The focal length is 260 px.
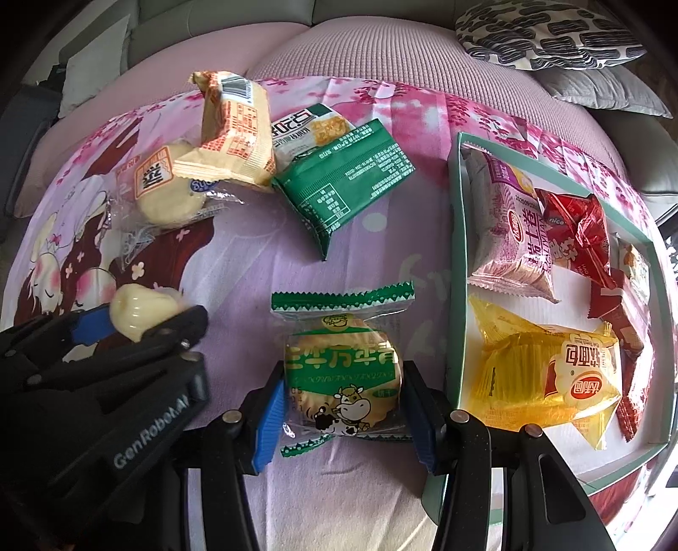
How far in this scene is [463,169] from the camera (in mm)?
134

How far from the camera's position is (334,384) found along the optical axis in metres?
0.10

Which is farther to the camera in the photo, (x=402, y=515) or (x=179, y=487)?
(x=402, y=515)

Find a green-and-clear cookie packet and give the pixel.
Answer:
(343, 373)

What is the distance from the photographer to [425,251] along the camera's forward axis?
0.466 feet

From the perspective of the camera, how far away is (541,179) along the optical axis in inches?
5.87

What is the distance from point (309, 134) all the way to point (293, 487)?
0.667 feet

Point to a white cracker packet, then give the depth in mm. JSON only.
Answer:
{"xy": [309, 126], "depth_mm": 146}

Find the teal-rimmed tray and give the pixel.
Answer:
(459, 263)

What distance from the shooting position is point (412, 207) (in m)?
0.15

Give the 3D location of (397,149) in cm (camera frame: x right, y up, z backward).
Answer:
(3.1, 8.6, -13.0)

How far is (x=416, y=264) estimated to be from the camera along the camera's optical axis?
0.14 metres

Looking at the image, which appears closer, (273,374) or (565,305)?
(273,374)

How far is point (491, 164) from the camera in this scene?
122 millimetres

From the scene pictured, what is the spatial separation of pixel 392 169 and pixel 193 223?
129 millimetres

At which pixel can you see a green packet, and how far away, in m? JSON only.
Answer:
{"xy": [343, 186], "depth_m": 0.125}

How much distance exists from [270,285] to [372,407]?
7.9 cm

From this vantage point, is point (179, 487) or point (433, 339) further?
point (433, 339)

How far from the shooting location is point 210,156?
9.8 centimetres

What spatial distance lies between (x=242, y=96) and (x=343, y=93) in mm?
144

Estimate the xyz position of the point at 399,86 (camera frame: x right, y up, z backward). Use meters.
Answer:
(0.062, 0.236, -0.213)
